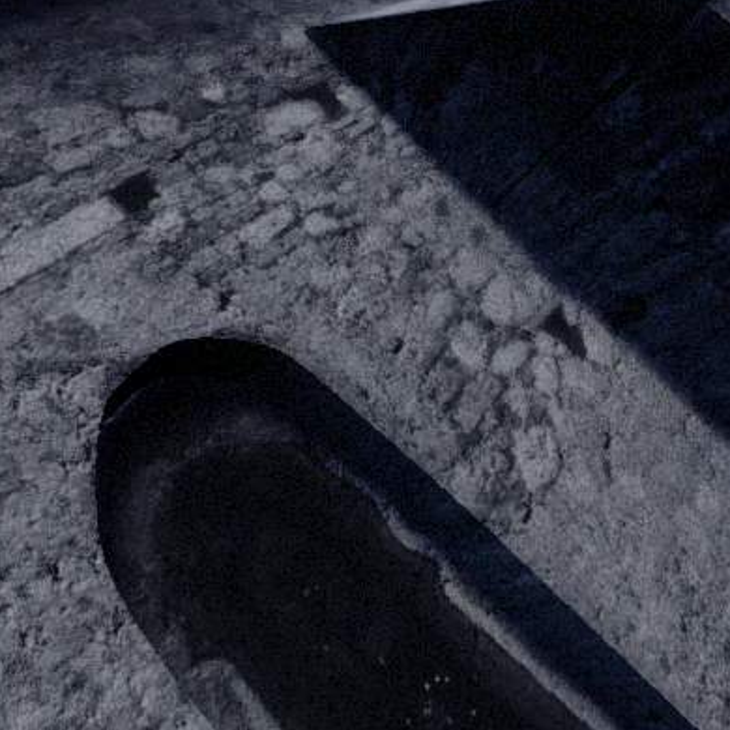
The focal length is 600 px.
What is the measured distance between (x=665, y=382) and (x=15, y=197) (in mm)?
2771

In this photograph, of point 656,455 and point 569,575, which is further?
point 656,455

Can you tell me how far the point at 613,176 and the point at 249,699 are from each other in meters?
2.29

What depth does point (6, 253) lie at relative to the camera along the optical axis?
169 cm

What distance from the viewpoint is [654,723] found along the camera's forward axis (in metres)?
2.28

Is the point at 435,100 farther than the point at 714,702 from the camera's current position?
Yes

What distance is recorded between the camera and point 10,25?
6.56ft

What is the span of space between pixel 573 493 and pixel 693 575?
568 mm

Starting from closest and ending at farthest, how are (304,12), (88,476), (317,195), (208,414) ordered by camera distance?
(88,476) → (208,414) → (317,195) → (304,12)

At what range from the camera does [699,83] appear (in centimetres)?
208

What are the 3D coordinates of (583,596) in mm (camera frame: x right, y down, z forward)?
(722, 746, 2161)

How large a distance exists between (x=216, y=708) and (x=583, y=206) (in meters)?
2.29

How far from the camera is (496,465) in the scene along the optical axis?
2217 millimetres

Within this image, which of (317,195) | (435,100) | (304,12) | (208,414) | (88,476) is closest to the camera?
(88,476)

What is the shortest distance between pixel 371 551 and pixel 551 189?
1.69 m

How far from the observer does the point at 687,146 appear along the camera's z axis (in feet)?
7.32

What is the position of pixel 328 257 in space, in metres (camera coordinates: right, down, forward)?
(-0.14, -0.42, 2.25)

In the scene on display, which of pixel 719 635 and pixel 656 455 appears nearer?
pixel 719 635

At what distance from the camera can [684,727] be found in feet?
7.20

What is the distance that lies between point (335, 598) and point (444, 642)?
0.43m

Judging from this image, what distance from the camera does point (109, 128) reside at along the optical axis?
2.02 meters

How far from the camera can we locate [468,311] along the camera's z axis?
8.12 ft

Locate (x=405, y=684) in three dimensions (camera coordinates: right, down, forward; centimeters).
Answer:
(12, 100, 211)
